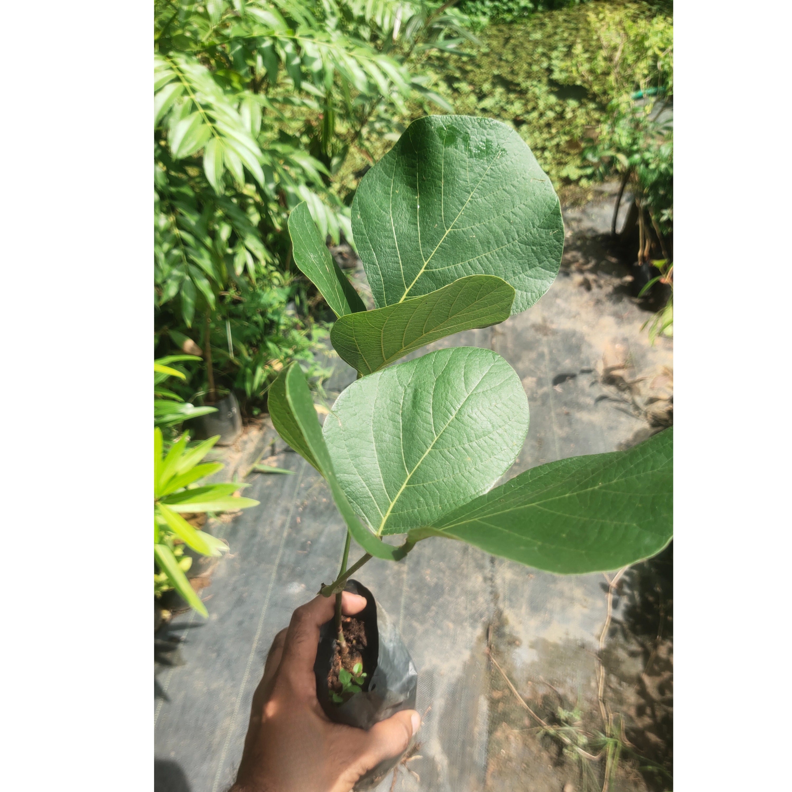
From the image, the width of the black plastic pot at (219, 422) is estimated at 13 centimetres.
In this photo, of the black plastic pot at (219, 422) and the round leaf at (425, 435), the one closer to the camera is the round leaf.
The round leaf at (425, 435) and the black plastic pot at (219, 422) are 136 centimetres apart.
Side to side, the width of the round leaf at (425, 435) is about 13 centimetres.
